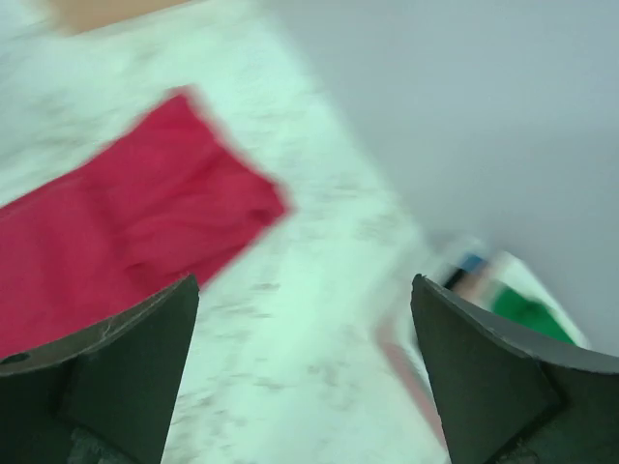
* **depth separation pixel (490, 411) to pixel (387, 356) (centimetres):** 50.2
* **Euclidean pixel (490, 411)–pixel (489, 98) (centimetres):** 52.7
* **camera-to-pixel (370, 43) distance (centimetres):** 57.7
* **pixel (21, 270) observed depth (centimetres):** 36.4
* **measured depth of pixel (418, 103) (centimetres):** 58.4
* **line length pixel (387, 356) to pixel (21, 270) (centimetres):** 48.6
